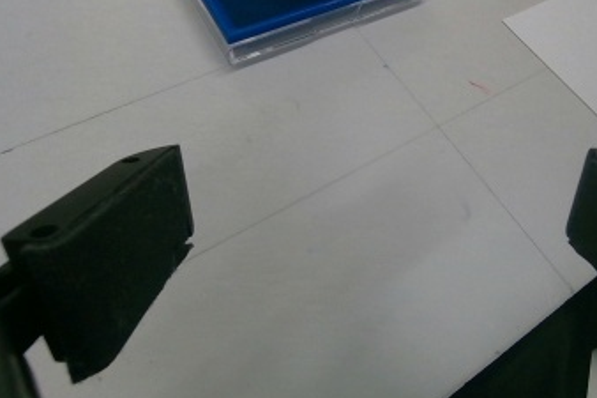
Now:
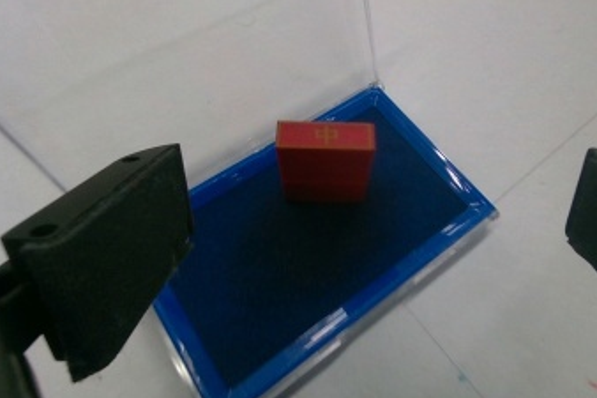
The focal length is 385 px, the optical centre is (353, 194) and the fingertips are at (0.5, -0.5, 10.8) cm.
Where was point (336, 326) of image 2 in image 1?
[308, 12]
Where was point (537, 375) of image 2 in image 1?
[436, 73]
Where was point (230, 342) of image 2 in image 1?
[239, 8]
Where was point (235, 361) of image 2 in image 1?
[241, 16]
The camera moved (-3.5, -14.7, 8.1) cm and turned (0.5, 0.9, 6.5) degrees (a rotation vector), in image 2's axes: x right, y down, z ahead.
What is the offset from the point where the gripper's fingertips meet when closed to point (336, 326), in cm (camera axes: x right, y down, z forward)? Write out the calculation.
Match in image 1: (308, 12)
Lens distortion: small
Corrected for the turn = (308, 12) rotated by (-0.5, -0.9, -6.5) degrees = (282, 22)
Shift in y = 22 - 326 = -304 px
Pixels from centre = 22 - 194 = -172 px
Depth = (focal length * move down - pixels from centre * move ahead) / shift = (385 * (-14.7) - (-172) * 8.1) / (-304) = (-5659.5 - (-1393.2)) / (-304) = -4266.3 / (-304) = 14.0 cm
Right of the camera = (x - centre x) * depth / focal length = (336 - 353) * 14.0 / 385 = -0.6 cm
Down from the camera = (y - centre y) * depth / focal length = (326 - 194) * 14.0 / 385 = 4.8 cm
From the fingertips = (right, down, depth) - fingertips = (-0.6, 4.8, 14.0) - (0.5, -0.5, 10.8) = (-1.1, 5.3, 3.2) cm
Between the fingers? no
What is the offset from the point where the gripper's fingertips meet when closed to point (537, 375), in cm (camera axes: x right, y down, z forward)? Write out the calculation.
Match in image 1: (436, 73)
Lens distortion: small
Corrected for the turn = (436, 73) rotated by (-0.5, -0.9, -6.5) degrees = (416, 69)
Shift in y = 69 - 375 = -306 px
Pixels from centre = 69 - 194 = -125 px
Depth = (focal length * move down - pixels from centre * move ahead) / shift = (385 * (-14.7) - (-125) * 8.1) / (-306) = (-5659.5 - (-1012.5)) / (-306) = -4647 / (-306) = 15.2 cm
Right of the camera = (x - centre x) * depth / focal length = (537 - 353) * 15.2 / 385 = 7.3 cm
Down from the camera = (y - centre y) * depth / focal length = (375 - 194) * 15.2 / 385 = 7.1 cm
From the fingertips = (right, down, depth) - fingertips = (7.3, 7.1, 15.2) - (0.5, -0.5, 10.8) = (6.8, 7.6, 4.4) cm
Between the fingers? no
